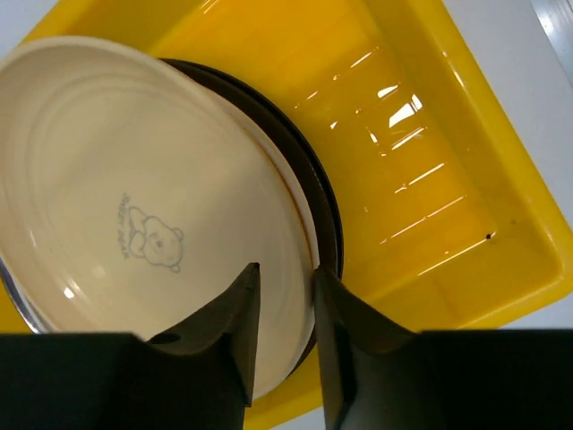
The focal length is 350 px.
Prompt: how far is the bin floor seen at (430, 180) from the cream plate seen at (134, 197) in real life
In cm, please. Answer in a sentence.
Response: The distance is about 16.6 centimetres.

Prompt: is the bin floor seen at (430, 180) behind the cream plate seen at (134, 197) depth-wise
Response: yep

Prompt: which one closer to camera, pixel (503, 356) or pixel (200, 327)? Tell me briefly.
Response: Pixel (503, 356), it seems.

